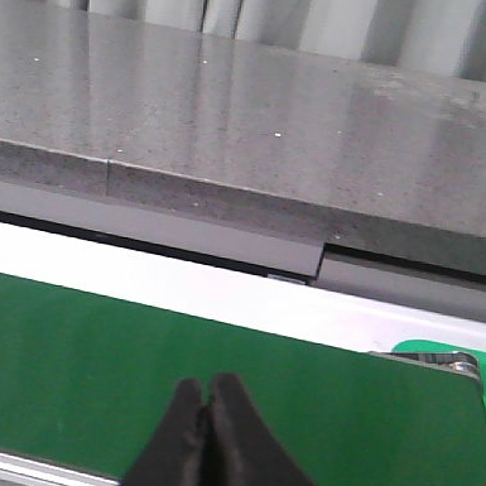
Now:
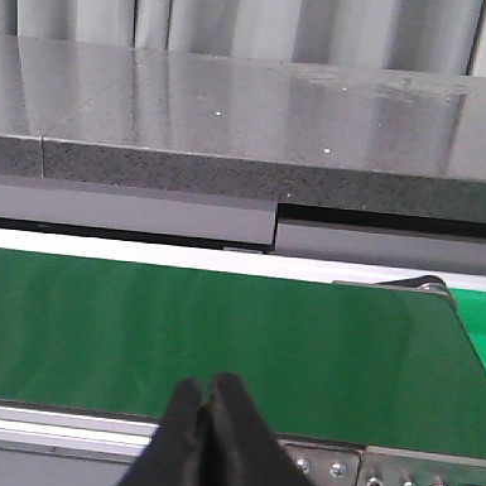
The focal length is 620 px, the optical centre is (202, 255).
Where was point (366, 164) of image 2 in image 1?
[417, 214]
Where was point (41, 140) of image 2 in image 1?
[107, 162]
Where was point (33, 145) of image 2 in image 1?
[99, 166]
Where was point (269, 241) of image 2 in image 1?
[313, 273]
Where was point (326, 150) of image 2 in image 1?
[379, 193]
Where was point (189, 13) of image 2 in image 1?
[260, 2]
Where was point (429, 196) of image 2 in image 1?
[476, 253]
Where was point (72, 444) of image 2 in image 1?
out of view
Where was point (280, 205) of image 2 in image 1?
[328, 244]
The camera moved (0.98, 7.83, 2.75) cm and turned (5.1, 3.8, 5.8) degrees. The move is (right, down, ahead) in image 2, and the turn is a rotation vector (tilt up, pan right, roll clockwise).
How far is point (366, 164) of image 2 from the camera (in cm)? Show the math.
Same point in image 1: (417, 214)
Lens distortion: small
With the camera's turn undone = (417, 214) rotated by (-5.1, -3.8, -5.8) degrees = (369, 250)
Parallax in y = 250 - 164 = 86 px
Pixels from centre = 250 - 255 = -5 px
Depth = (focal length * move down - pixels from centre * move ahead) / parallax = (620 * 7.83 - (-5) * 2.75) / 86 = (4854.6 - (-13.75)) / 86 = 4868.35 / 86 = 56.6 cm
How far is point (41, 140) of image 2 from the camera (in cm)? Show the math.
Same point in image 1: (107, 162)
Lens distortion: small
With the camera's turn undone = (107, 162) rotated by (-5.1, -3.8, -5.8) degrees = (59, 229)
Parallax in y = 229 - 140 = 89 px
Pixels from centre = 229 - 255 = -26 px
Depth = (focal length * move down - pixels from centre * move ahead) / parallax = (620 * 7.83 - (-26) * 2.75) / 89 = (4854.6 - (-71.5)) / 89 = 4926.1 / 89 = 55.3 cm
